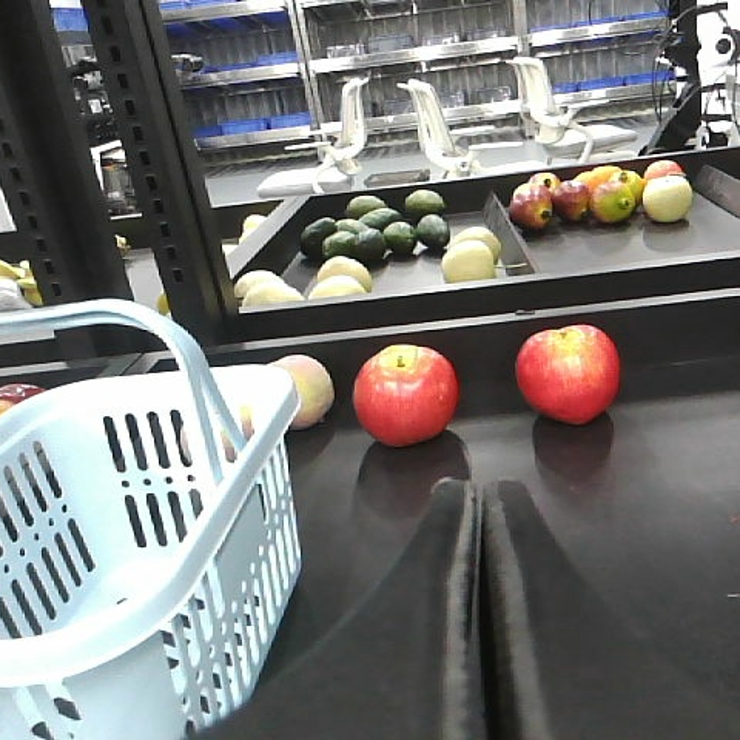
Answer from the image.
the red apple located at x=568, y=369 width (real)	93 millimetres
